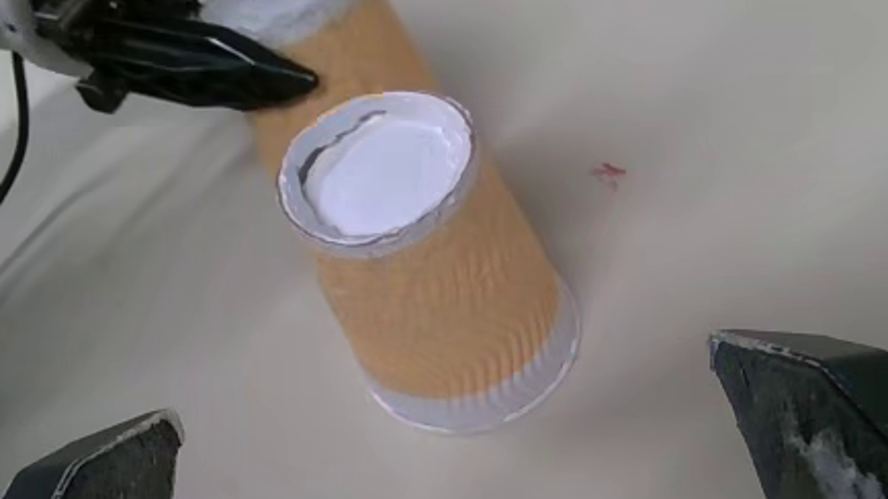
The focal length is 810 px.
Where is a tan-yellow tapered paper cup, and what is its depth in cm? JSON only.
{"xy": [453, 305], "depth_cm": 20.8}
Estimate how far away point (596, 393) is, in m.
0.242
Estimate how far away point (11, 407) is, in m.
0.324
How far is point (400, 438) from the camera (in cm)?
25.4
